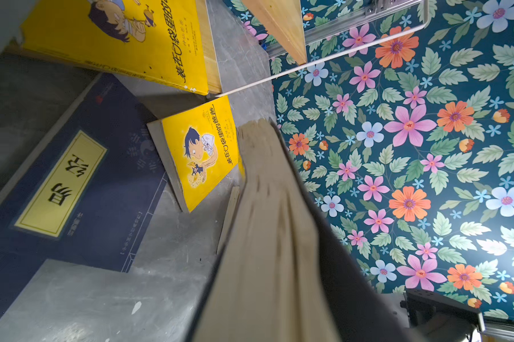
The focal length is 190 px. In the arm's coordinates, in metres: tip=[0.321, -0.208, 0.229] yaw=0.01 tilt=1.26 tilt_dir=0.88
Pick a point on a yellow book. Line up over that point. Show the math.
Yellow book: at (195, 136)
Spot straight below the gripper: (58, 267)
Gap right in the picture ≈ 0.110 m
Gap up in the picture ≈ 0.180 m
Picture right, in the arm's axes = (cos(yaw), sin(yaw)) = (cos(0.01), sin(0.01)) = (1.000, 0.010)
Picture up, in the arm's axes = (-sin(yaw), cos(yaw)) = (-0.010, 1.000)
Move = gap right × picture right + gap up × picture up = 0.110 × (1.000, 0.010) + 0.180 × (-0.010, 1.000) = (0.108, 0.181) m
New position = tip + move = (0.321, -0.208) + (0.108, 0.181) = (0.429, -0.027) m
Length of the move = √(0.108² + 0.181²) = 0.211 m
Lined up before moving (within 0.02 m)? 0.211 ≥ 0.02, so no
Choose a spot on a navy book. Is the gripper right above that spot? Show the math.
Navy book: at (80, 195)
Spot straight below the gripper: (58, 267)
Gap right in the picture ≈ -0.007 m, after correcting for the viewing angle (in raw pixels, the point is right of the landing spot)
Gap up in the picture ≈ 0.061 m
Picture right, in the arm's axes = (cos(yaw), sin(yaw)) = (cos(0.01), sin(0.01)) = (1.000, 0.010)
Picture up, in the arm's axes = (-sin(yaw), cos(yaw)) = (-0.010, 1.000)
Move = gap right × picture right + gap up × picture up = -0.007 × (1.000, 0.010) + 0.061 × (-0.010, 1.000) = (-0.008, 0.061) m
New position = tip + move = (0.321, -0.208) + (-0.008, 0.061) = (0.313, -0.147) m
Length of the move = √((-0.008)² + 0.061²) = 0.062 m
Lined up (within 0.02 m)? 0.062 ≥ 0.02, so no
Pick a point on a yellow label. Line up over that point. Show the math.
Yellow label: at (46, 213)
Spot straight below the gripper: (58, 267)
Gap right in the picture ≈ -0.029 m
Gap up in the picture ≈ 0.041 m
Picture right, in the arm's axes = (cos(yaw), sin(yaw)) = (cos(0.01), sin(0.01)) = (1.000, 0.010)
Picture up, in the arm's axes = (-sin(yaw), cos(yaw)) = (-0.010, 1.000)
Move = gap right × picture right + gap up × picture up = -0.029 × (1.000, 0.010) + 0.041 × (-0.010, 1.000) = (-0.029, 0.041) m
New position = tip + move = (0.321, -0.208) + (-0.029, 0.041) = (0.292, -0.167) m
Length of the move = √((-0.029)² + 0.041²) = 0.050 m
Lined up before moving (within 0.02 m)? 0.050 ≥ 0.02, so no
